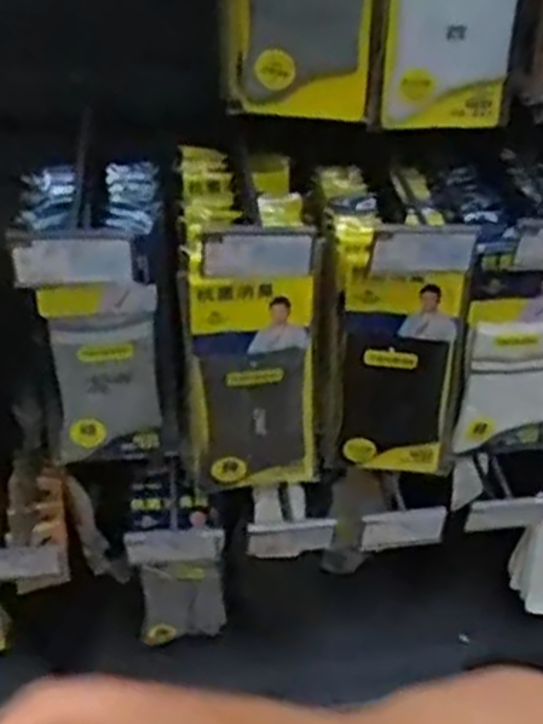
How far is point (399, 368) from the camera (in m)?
0.842
